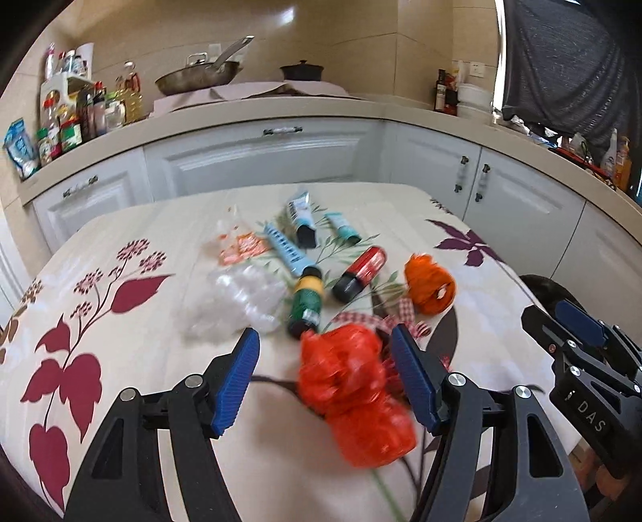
In this image, the depth of the orange wad at (431, 285) is roughly 19 cm.
In this image, the depth of the table at (133, 225) is roughly 33 cm.
In this image, the depth of the green bottle at (307, 305) is roughly 18 cm.
In this image, the depth of the red bag at (353, 394) is roughly 11 cm.
In this image, the depth of the small orange wrapper at (243, 247) is roughly 26 cm.
In this image, the depth of the red can at (361, 269) is roughly 22 cm.
In reality, the red can at (361, 269) is 2 cm wide.
The segment joining the orange wad at (431, 285) and the table at (133, 225) has a length of 45 cm.
